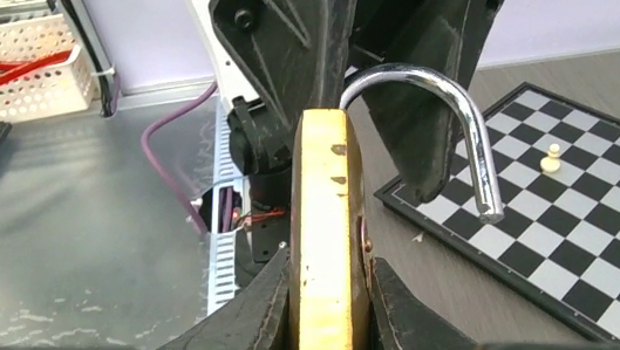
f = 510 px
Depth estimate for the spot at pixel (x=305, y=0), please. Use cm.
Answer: around 17.0 centimeters
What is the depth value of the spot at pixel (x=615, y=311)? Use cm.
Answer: around 43.3 centimeters
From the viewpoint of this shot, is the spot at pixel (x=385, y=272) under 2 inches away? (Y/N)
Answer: N
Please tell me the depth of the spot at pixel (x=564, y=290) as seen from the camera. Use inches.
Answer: around 18.0 inches
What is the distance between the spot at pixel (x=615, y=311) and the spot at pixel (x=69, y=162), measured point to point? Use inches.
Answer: around 27.1 inches
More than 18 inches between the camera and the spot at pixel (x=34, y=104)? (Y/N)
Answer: Y
